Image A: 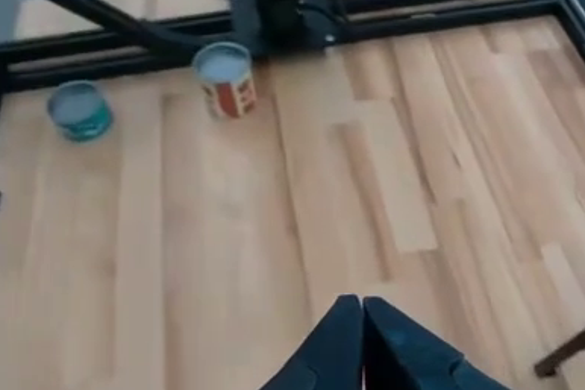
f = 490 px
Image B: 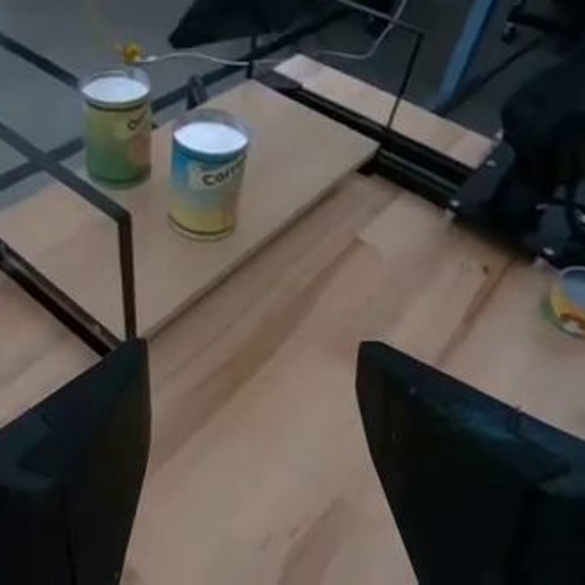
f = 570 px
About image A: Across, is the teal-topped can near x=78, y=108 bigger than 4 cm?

yes

